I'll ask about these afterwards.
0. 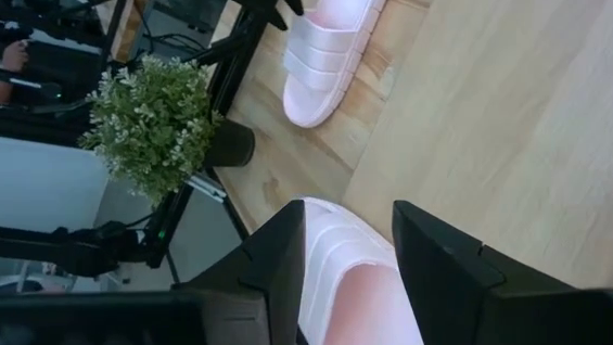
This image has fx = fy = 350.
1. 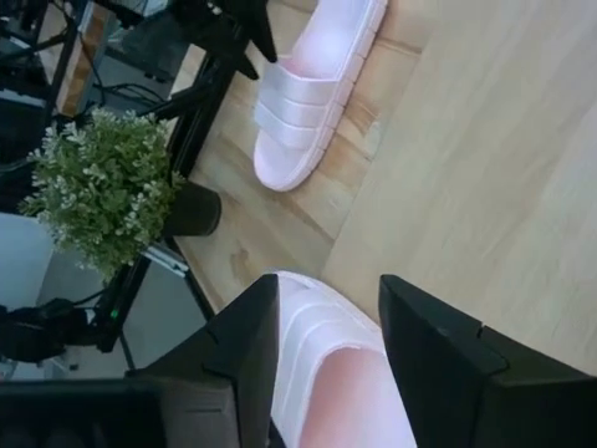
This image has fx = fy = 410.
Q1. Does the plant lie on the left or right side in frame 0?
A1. Left

